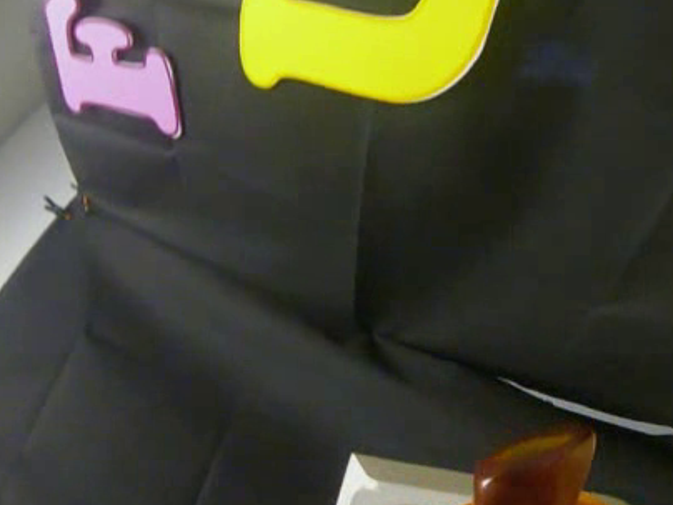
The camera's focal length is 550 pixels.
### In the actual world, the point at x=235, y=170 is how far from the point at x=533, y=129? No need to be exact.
The distance of the point at x=235, y=170 from the point at x=533, y=129 is about 15 inches.

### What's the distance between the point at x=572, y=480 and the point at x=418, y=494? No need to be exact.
distance from the point at x=572, y=480 to the point at x=418, y=494 is roughly 10 inches

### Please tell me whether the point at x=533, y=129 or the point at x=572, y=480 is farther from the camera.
From the camera's viewpoint, the farther of the point at x=533, y=129 and the point at x=572, y=480 is the point at x=533, y=129.

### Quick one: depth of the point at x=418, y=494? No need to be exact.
The point at x=418, y=494 sits 12 inches from the camera.

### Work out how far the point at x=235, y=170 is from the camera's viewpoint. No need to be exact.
The range from the camera to the point at x=235, y=170 is 28 inches.

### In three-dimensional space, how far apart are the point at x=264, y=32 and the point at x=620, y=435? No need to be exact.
A string stretched from the point at x=264, y=32 to the point at x=620, y=435 would measure 32 inches.

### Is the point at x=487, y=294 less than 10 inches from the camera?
No

